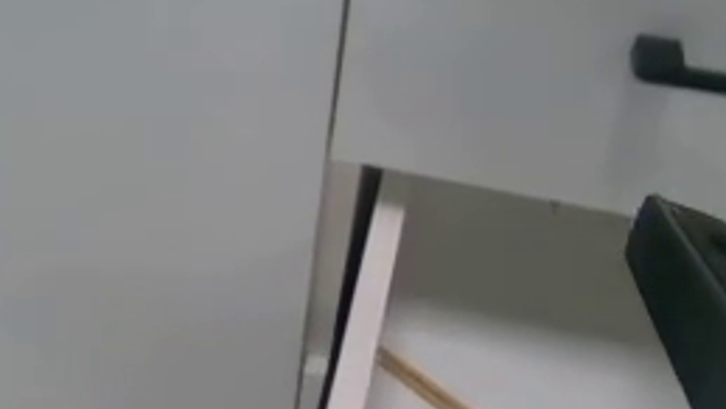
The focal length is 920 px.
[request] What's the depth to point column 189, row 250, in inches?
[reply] around 21.9 in
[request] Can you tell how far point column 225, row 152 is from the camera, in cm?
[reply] around 49.5 cm
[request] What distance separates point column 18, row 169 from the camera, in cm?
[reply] around 52.9 cm
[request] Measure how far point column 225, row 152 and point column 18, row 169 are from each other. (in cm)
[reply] around 13.7 cm
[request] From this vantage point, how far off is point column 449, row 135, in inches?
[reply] around 18.6 in
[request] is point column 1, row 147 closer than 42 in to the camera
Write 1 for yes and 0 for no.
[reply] 1
